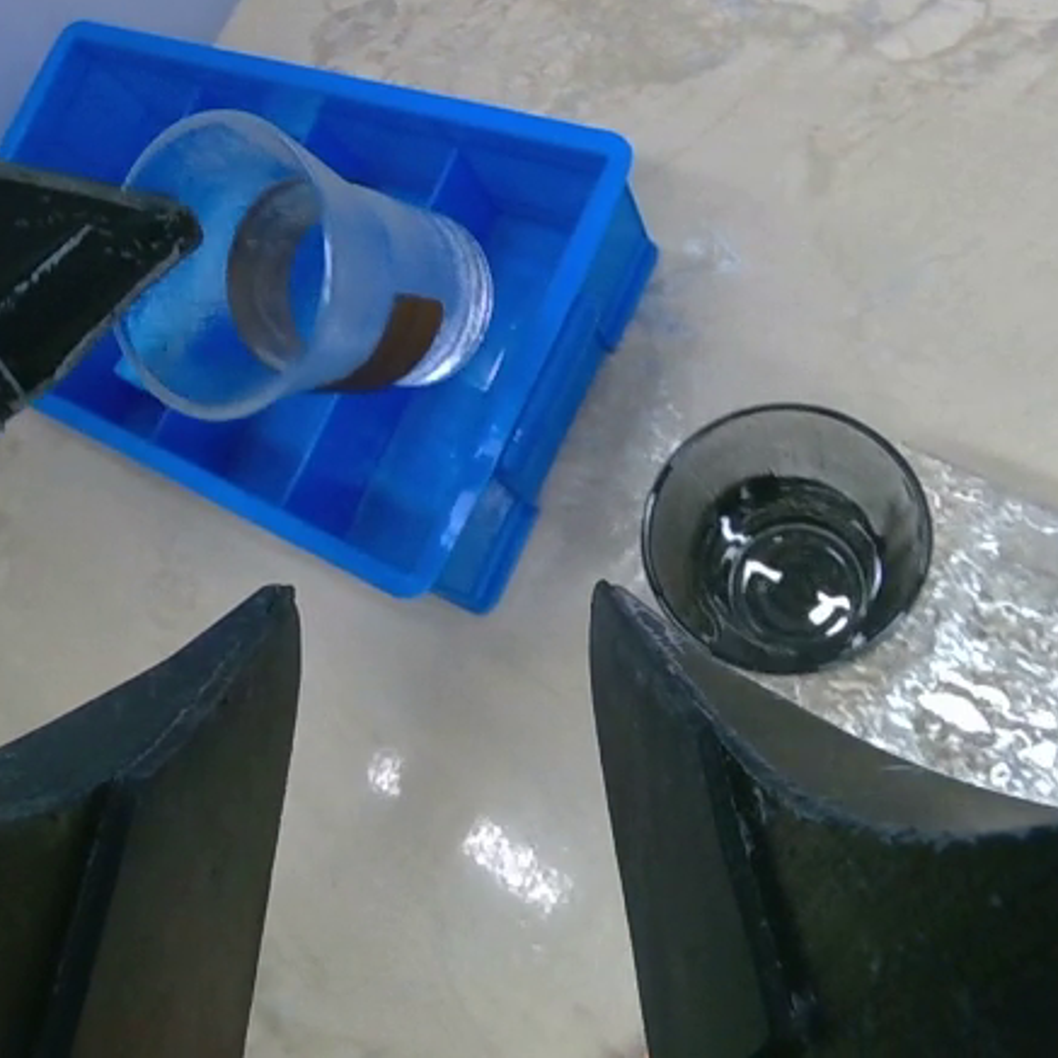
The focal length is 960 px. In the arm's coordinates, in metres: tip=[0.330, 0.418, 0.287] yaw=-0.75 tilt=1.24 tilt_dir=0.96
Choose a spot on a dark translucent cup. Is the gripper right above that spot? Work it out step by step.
Dark translucent cup: at (788, 519)
Where the gripper would land: (707, 739)
Offset right in the image ≈ 0.043 m
Offset up in the image ≈ 0.073 m
Image right, in the arm's axes = (cos(yaw), sin(yaw)) = (cos(-0.75), sin(-0.75)) = (0.732, -0.682)
Image up, in the arm's axes = (-sin(yaw), cos(yaw)) = (0.682, 0.732)
Move = offset right * image right + offset up * image up = 0.043 * (0.732, -0.682) + 0.073 * (0.682, 0.732) = (0.081, 0.024) m
Goal = tip + move = (0.330, 0.418) + (0.081, 0.024) = (0.411, 0.442) m
Distance to move = sqrt(0.081^2 + 0.024^2) = 0.084 m
Lined up (within 0.02 m)? 0.084 >= 0.02, so no
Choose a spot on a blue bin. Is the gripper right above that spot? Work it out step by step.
Blue bin: at (412, 487)
Where the gripper would land: (707, 739)
Offset right in the image ≈ -0.126 m
Offset up in the image ≈ 0.120 m
Image right, in the arm's axes = (cos(yaw), sin(yaw)) = (cos(-0.75), sin(-0.75)) = (0.732, -0.682)
Image up, in the arm's axes = (-sin(yaw), cos(yaw)) = (0.682, 0.732)
Move = offset right * image right + offset up * image up = -0.126 * (0.732, -0.682) + 0.120 * (0.682, 0.732) = (-0.010, 0.174) m
Goal = tip + move = (0.330, 0.418) + (-0.010, 0.174) = (0.320, 0.592) m
Distance to move = sqrt((-0.010)^2 + 0.174^2) = 0.174 m
Lined up (within 0.02 m)? 0.174 >= 0.02, so no
